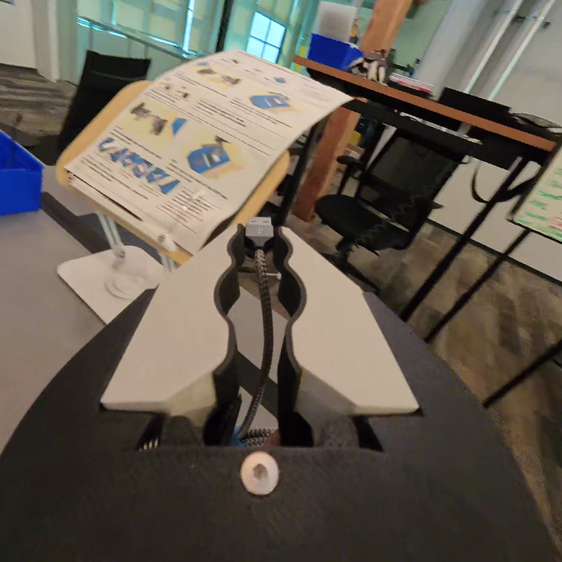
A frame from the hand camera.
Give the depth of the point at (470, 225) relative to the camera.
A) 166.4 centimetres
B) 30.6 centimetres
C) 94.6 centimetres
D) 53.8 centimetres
A
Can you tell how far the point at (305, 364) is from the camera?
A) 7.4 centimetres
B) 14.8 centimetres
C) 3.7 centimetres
A
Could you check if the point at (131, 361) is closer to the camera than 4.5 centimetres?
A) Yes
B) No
B
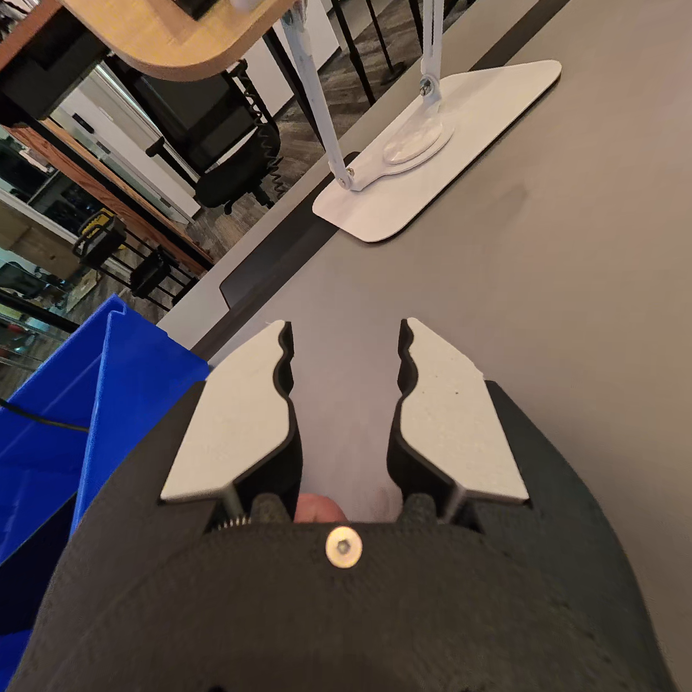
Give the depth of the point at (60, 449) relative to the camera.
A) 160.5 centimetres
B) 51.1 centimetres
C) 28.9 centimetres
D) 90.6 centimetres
C
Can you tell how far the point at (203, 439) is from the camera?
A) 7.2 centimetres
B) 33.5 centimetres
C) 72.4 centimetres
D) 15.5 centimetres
A
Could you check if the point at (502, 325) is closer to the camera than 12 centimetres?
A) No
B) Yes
A
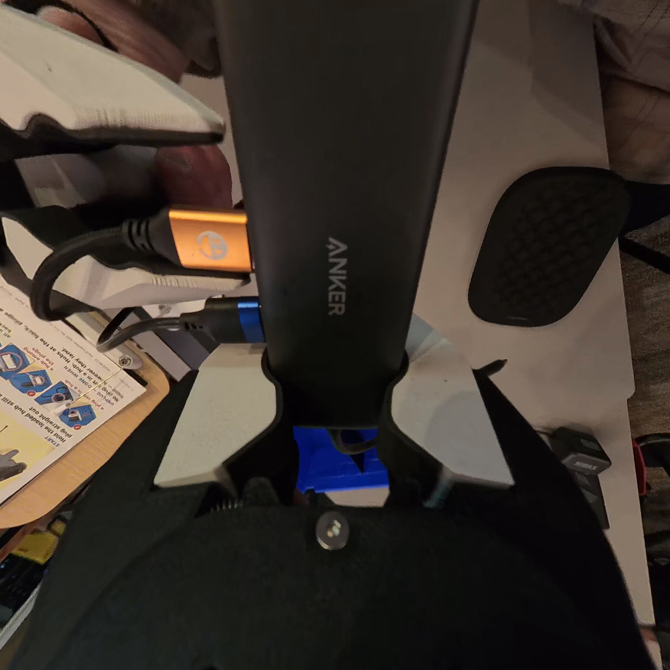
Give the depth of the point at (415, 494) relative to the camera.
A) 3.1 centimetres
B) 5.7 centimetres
B
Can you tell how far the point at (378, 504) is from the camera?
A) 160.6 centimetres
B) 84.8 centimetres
B
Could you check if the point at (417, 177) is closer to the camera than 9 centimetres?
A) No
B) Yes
B
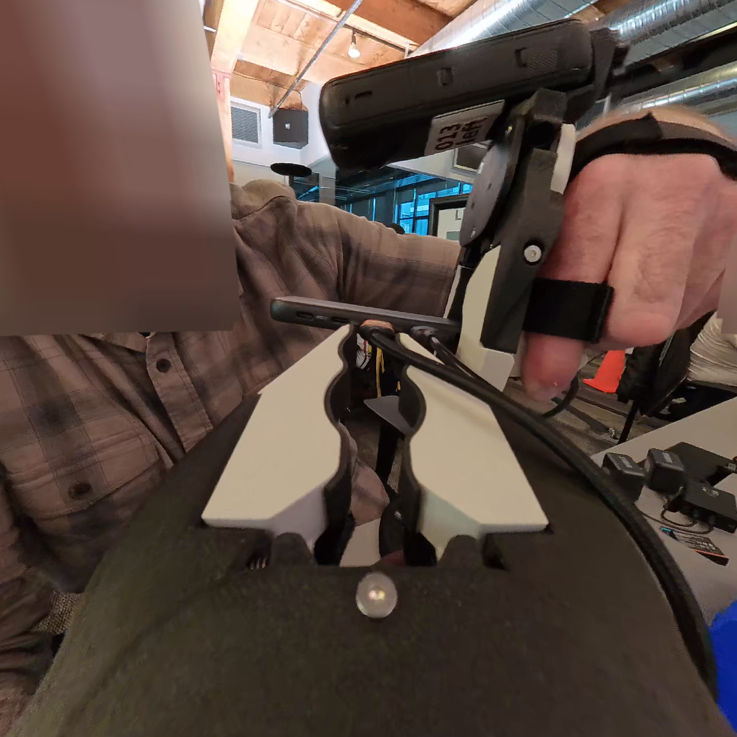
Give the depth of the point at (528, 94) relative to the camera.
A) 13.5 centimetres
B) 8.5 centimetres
A
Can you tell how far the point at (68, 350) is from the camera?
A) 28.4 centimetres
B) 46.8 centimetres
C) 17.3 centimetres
A
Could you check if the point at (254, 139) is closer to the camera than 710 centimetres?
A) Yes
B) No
A
